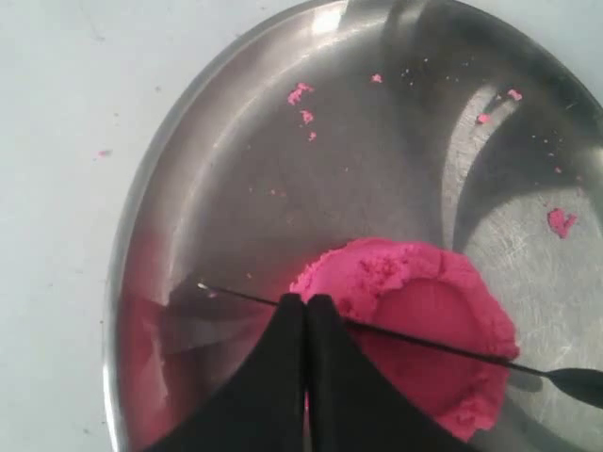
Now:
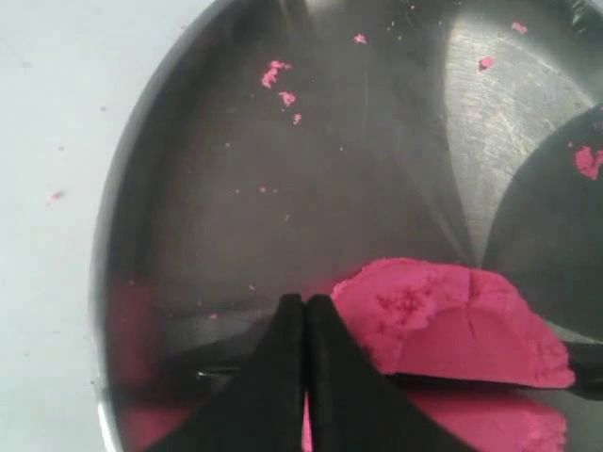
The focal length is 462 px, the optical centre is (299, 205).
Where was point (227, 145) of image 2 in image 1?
[249, 147]
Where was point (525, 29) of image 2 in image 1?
[520, 96]
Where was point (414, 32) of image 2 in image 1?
[424, 81]
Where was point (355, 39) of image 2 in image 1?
[373, 77]
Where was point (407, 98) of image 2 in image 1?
[409, 136]
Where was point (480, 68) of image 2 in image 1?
[477, 122]
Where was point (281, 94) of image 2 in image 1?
[301, 112]
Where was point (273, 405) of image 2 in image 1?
on the gripper
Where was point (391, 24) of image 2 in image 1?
[405, 70]
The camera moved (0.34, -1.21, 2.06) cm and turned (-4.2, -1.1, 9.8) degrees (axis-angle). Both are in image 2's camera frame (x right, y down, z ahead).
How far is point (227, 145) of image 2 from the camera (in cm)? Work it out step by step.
In image 1: (249, 147)
Lens distortion: small
Corrected for the turn = (249, 147) rotated by (4.2, 1.1, -9.8) degrees = (245, 121)
Shift in y = 121 − 145 = -24 px
Pixels from centre = 121 − 205 = -84 px
Depth = (focal length × move down − pixels from centre × move ahead) / shift = (462 × (-1.21) − (-84) × 2.06) / (-24) = (-559.02 − (-173.04)) / (-24) = -385.98 / (-24) = 16.1 cm
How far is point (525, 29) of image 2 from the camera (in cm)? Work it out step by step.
In image 1: (520, 96)
Lens distortion: small
Corrected for the turn = (520, 96) rotated by (4.2, 1.1, -9.8) degrees = (511, 20)
Shift in x = 511 − 525 = -14 px
Pixels from centre = 511 − 299 = 212 px
Depth = (focal length × move right − pixels from centre × move ahead) / shift = (462 × 0.34 − 212 × 2.06) / (-14) = (157.08 − 436.72) / (-14) = -279.64 / (-14) = 20.0 cm
